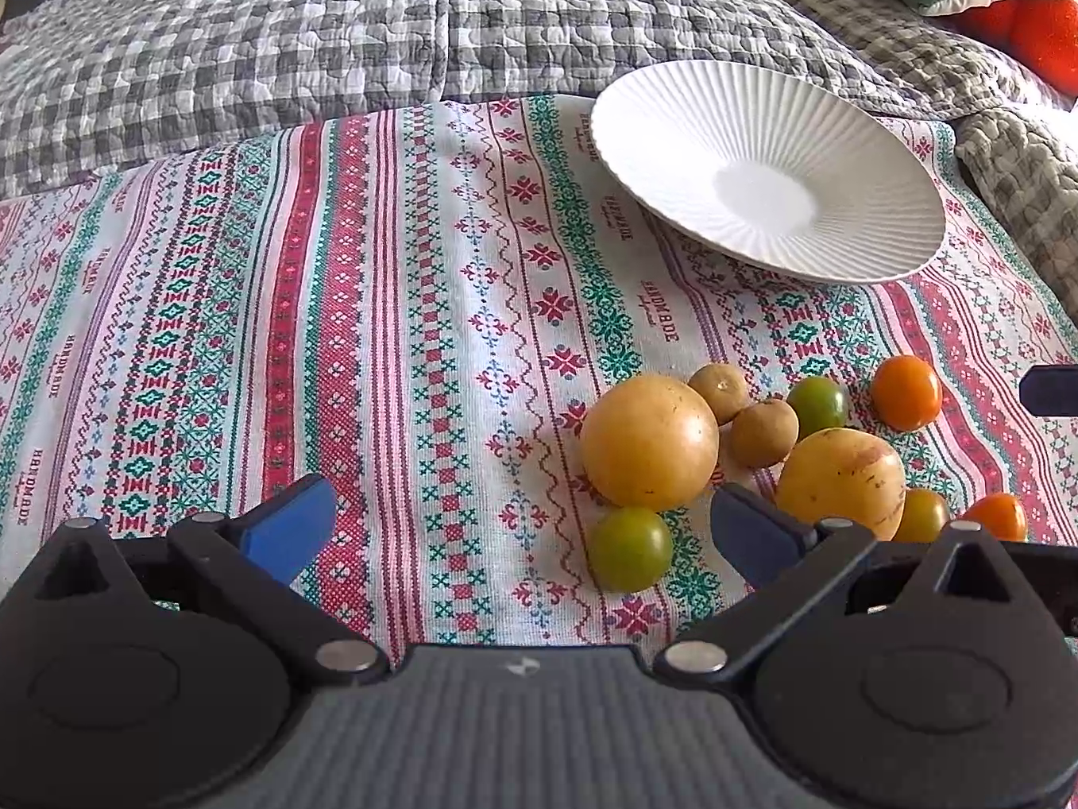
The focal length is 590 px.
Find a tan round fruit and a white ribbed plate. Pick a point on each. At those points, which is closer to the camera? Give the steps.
Tan round fruit: pixel (648, 440), depth ≈ 19.3 cm
White ribbed plate: pixel (767, 168), depth ≈ 33.4 cm
Compare the depths: 19.3 < 33.4
Closer: tan round fruit
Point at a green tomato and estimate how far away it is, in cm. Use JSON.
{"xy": [630, 544], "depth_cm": 18.0}
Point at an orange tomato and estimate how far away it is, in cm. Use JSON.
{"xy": [904, 386], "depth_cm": 22.0}
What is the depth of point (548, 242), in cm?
29.0
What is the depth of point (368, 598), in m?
0.18
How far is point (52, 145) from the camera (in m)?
0.33
